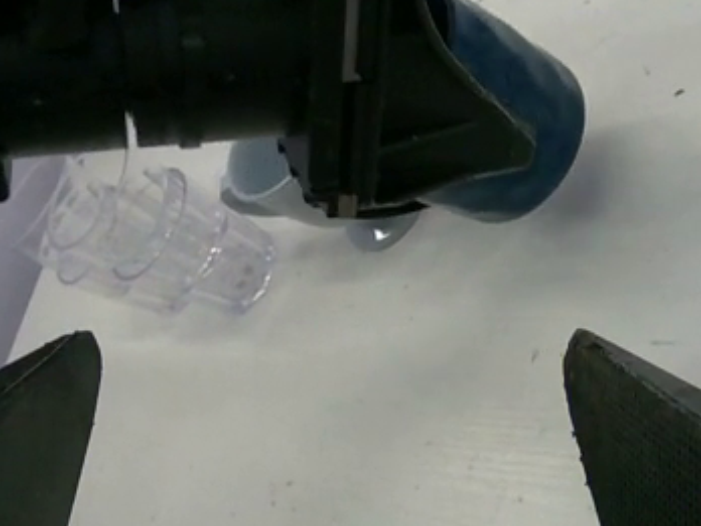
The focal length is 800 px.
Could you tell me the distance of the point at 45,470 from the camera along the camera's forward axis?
0.12m

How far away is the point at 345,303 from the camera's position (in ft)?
1.63

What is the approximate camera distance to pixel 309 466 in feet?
1.51

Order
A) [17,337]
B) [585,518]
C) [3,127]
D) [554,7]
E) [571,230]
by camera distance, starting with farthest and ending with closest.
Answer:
[17,337] > [554,7] > [571,230] > [585,518] > [3,127]

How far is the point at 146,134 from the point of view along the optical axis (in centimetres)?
24.8

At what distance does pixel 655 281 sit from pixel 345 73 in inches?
7.46

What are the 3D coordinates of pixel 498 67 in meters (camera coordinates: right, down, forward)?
(0.058, -0.077, 0.309)

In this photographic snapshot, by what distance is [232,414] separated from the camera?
529 mm

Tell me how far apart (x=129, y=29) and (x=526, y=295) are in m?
0.25

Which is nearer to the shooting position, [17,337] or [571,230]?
[571,230]

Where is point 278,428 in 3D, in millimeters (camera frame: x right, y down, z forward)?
(-44, 102, 493)

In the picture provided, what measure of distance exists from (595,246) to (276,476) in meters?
0.23

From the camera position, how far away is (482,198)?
34.3cm

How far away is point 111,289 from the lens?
1.890 feet

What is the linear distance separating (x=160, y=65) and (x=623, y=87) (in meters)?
0.27

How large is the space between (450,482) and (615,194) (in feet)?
0.53

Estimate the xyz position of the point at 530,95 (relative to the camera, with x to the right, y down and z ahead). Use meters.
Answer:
(0.073, -0.068, 0.321)

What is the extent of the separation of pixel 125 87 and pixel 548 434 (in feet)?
0.80

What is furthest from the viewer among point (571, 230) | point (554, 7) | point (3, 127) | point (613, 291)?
point (554, 7)

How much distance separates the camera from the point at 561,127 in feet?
1.10

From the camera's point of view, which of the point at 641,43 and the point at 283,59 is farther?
the point at 641,43

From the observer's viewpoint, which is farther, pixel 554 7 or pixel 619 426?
pixel 554 7

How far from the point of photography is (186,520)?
1.703 ft
